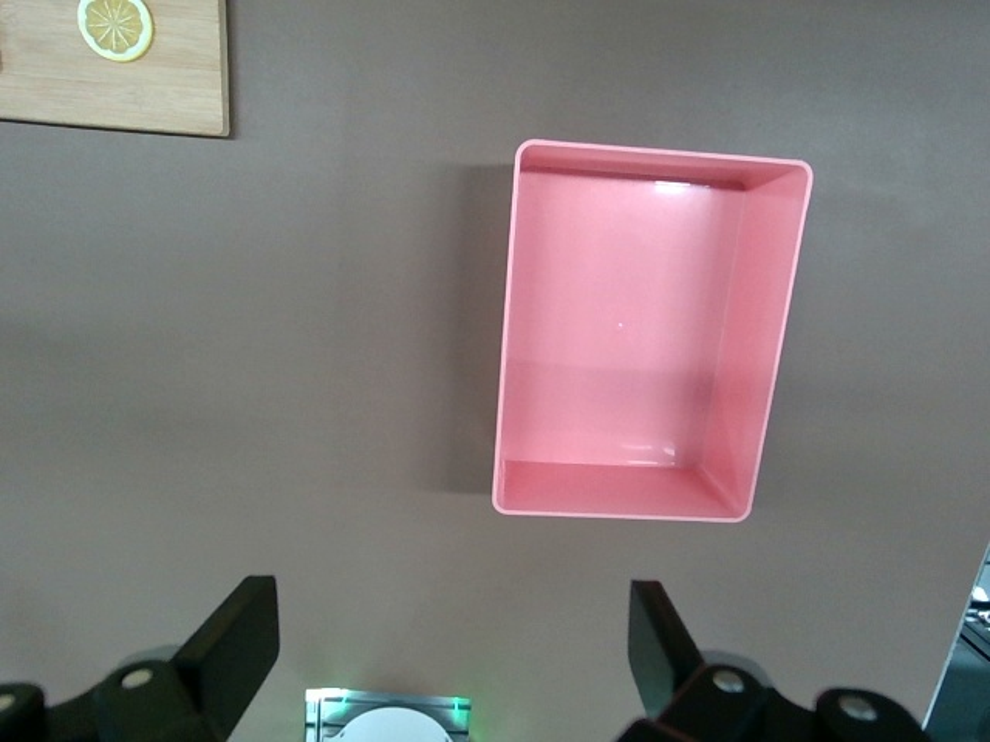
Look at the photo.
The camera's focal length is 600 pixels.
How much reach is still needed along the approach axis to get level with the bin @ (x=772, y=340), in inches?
About 14.3 in, forward only.
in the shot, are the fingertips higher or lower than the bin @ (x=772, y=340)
The fingertips are lower in the shot.
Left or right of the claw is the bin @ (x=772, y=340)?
I'd say right.
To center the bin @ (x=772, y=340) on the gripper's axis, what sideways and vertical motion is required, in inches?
Go 10.0 in to the right and 1.8 in up.
